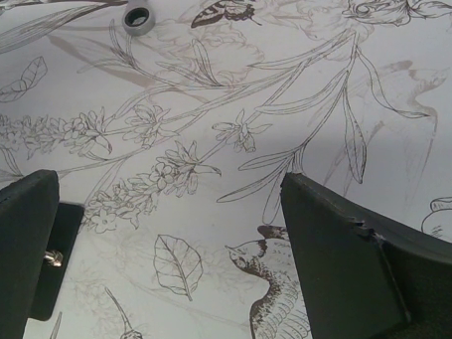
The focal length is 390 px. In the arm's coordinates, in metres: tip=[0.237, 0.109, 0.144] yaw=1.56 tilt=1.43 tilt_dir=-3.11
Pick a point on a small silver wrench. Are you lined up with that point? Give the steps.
Small silver wrench: at (137, 21)
Going straight down, the gripper lands at: (223, 263)
Gap right in the picture ≈ -0.071 m
Gap up in the picture ≈ 0.240 m
Picture right, in the arm's axes = (cos(yaw), sin(yaw)) = (cos(1.56), sin(1.56)) = (0.011, 1.000)
Picture up, in the arm's axes = (-sin(yaw), cos(yaw)) = (-1.000, 0.011)
Move = gap right × picture right + gap up × picture up = -0.071 × (0.011, 1.000) + 0.240 × (-1.000, 0.011) = (-0.241, -0.068) m
Target = tip + move = (0.237, 0.109) + (-0.241, -0.068) = (-0.004, 0.041) m
Distance to move = √((-0.241)² + (-0.068)²) = 0.250 m
Lined up (within 0.02 m)? 0.250 ≥ 0.02, so no
